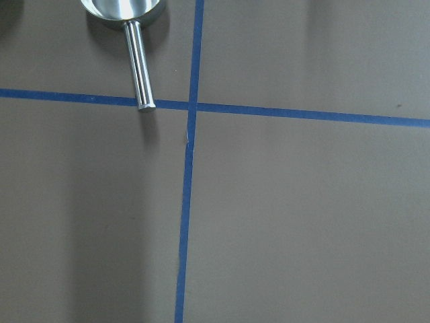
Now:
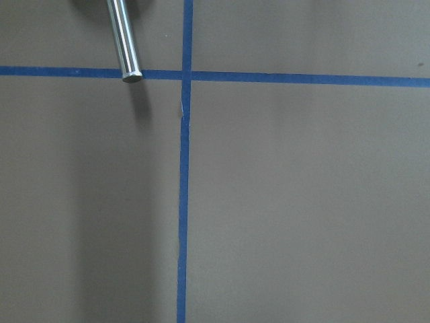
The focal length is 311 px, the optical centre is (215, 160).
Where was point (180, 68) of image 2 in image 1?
[187, 100]
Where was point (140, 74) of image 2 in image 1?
[154, 106]
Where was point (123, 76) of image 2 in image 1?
[139, 107]
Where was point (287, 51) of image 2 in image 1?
[283, 89]
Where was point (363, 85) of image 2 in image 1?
[349, 121]
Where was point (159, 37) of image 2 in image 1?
[169, 71]
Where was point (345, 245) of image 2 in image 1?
[331, 266]
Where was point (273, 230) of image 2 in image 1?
[266, 250]
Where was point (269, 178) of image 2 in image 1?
[264, 202]
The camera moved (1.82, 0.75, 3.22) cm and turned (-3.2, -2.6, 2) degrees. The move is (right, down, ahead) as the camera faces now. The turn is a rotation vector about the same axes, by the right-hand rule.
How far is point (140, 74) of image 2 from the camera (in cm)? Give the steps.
Same point in image 1: (154, 106)
Lens distortion: small
With the camera's turn undone = (154, 106) rotated by (3.2, 2.6, -2) degrees = (166, 90)
Shift in x = 166 - 140 = 26 px
Pixels from centre = 166 - 215 = -49 px
Depth = (focal length * move right - pixels from centre * move ahead) / shift = (311 * 1.82 - (-49) * 3.22) / 26 = (566.02 - (-157.78)) / 26 = 723.8 / 26 = 27.8 cm
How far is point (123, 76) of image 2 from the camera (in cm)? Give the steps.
Same point in image 1: (139, 107)
Lens distortion: small
With the camera's turn undone = (139, 107) rotated by (3.2, 2.6, -2) degrees = (151, 92)
Shift in x = 151 - 123 = 28 px
Pixels from centre = 151 - 215 = -64 px
Depth = (focal length * move right - pixels from centre * move ahead) / shift = (311 * 1.82 - (-64) * 3.22) / 28 = (566.02 - (-206.08)) / 28 = 772.1 / 28 = 27.6 cm
